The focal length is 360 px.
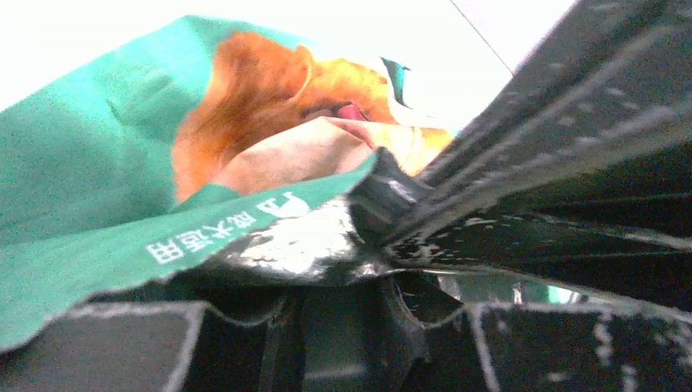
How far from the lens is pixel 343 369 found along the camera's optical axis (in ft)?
0.304

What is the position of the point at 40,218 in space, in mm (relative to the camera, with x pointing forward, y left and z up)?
(70, 60, -4)

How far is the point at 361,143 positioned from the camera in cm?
10.9

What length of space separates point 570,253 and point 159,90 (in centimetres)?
10.1

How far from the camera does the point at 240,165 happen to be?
94 mm

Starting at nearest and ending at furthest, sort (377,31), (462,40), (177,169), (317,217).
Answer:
(317,217)
(177,169)
(377,31)
(462,40)

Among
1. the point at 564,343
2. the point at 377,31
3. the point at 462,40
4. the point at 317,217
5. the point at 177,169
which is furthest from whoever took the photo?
the point at 462,40

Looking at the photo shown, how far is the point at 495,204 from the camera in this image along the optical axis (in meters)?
0.062

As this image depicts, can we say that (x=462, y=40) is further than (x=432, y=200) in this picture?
Yes

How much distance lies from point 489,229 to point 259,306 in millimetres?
50

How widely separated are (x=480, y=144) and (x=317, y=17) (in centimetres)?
41.9

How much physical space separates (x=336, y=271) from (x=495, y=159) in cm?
3.9

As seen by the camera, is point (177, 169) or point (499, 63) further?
point (499, 63)

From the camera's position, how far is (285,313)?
7.0 cm

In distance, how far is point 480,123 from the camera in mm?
67

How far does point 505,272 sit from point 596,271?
1.8 cm

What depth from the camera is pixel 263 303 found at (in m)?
0.078

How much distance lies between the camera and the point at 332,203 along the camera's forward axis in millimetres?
69

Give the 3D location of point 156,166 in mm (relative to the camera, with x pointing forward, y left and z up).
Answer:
(90, 48, 7)

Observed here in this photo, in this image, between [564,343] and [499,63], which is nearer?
[564,343]

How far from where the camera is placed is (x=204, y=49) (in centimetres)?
10.0

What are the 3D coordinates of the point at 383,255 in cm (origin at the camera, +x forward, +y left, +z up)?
(8.5, -0.9, -1.4)

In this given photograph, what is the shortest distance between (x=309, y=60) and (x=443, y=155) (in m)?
0.080
